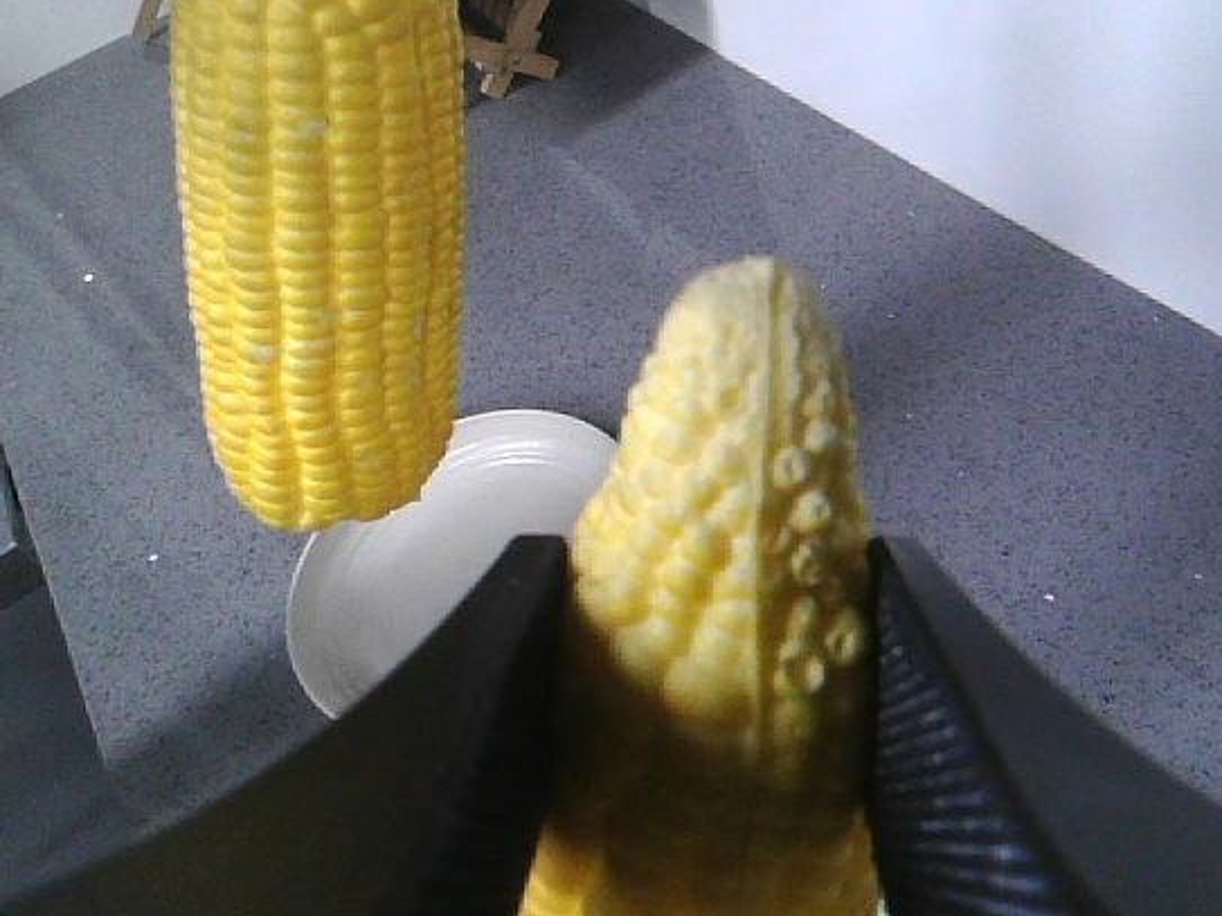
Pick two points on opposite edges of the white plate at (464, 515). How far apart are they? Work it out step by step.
Real span ≈ 18.8 cm
Edges: (291, 652), (581, 423)
Span in pixels = √((581 - 291)² + (652 - 423)²) = 370 px
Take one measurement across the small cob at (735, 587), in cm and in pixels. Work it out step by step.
Real span ≈ 2.8 cm
Edges: (574, 587), (867, 587)
Span in pixels = 867 - 574 = 293 px
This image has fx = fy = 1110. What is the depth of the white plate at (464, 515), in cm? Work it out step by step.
Depth = focal length · real span / span in pixels = 1110 · 18.8 / 370 = 56.4 cm
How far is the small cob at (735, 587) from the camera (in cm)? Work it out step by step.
Depth = focal length · real span / span in pixels = 1110 · 2.8 / 293 = 10.6 cm
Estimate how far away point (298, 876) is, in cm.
6.0
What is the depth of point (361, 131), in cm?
18.1
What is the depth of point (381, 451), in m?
0.212
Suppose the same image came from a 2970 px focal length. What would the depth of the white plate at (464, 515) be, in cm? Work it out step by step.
Depth = focal length · real span / span in pixels = 2970 · 18.8 / 370 = 150.9 cm
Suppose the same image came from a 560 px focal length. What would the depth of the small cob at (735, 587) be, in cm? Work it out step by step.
Depth = focal length · real span / span in pixels = 560 · 2.8 / 293 = 5.4 cm
